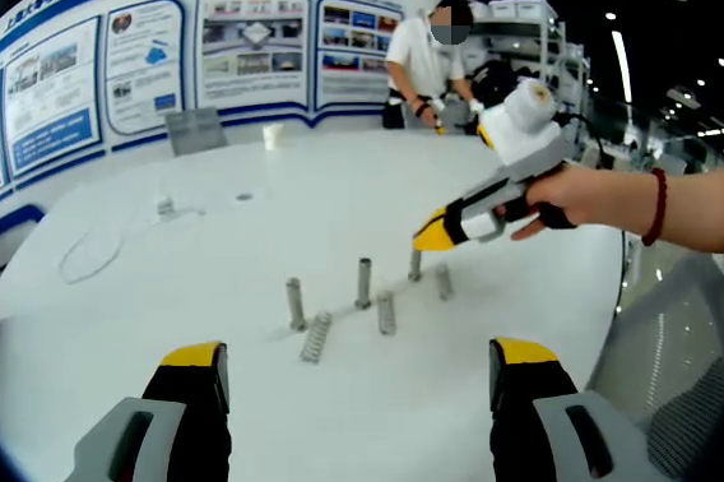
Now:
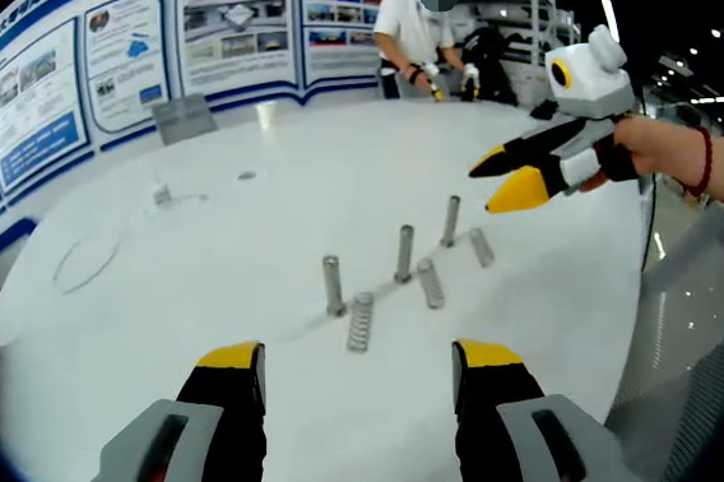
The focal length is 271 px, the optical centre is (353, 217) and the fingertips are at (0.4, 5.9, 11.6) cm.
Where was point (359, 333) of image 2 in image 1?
[313, 347]
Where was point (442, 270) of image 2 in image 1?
[399, 301]
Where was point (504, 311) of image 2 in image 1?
[452, 343]
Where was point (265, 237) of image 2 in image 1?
[250, 256]
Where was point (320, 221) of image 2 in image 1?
[300, 245]
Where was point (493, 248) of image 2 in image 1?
[455, 283]
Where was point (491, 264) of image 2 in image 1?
[450, 298]
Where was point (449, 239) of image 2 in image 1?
[417, 273]
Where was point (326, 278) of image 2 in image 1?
[290, 298]
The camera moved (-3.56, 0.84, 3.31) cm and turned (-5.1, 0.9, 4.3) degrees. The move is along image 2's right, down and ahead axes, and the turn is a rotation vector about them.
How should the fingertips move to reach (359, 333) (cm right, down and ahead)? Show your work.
Match in image 1: (313, 347)
Lens distortion: too large to triangulate
Estimated depth ≈ 19.9 cm
Right of the camera ≈ 0.4 cm
Down from the camera ≈ 9.1 cm
From the fingertips = (right, down, depth) − fingertips = (0.4, 9.1, 19.9) − (0.4, 5.9, 11.6) = (0.0, 3.2, 8.3) cm
Is that point where the fingertips would close? no
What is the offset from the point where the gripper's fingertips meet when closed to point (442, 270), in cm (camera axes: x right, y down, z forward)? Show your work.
Match in image 1: (399, 301)
Lens distortion: small
Without the rotation = (399, 301) rotated by (5.1, -0.9, -4.3) degrees = (399, 272)
Shift in x = 399 − 442 = -43 px
Pixels from centre = 399 − 353 = 46 px
Depth = (focal length × move right − pixels from centre × move ahead) / shift = (271 × (-3.56) − 46 × 3.31) / (-43) = (-964.76 − 152.26) / (-43) = -1117.02 / (-43) = 26.0 cm
Right of the camera ≈ 9.0 cm
Down from the camera ≈ 5.4 cm
From the fingertips = (right, down, depth) − fingertips = (9.0, 5.4, 26.0) − (0.4, 5.9, 11.6) = (8.6, -0.5, 14.4) cm
Is that point where the fingertips would close? no
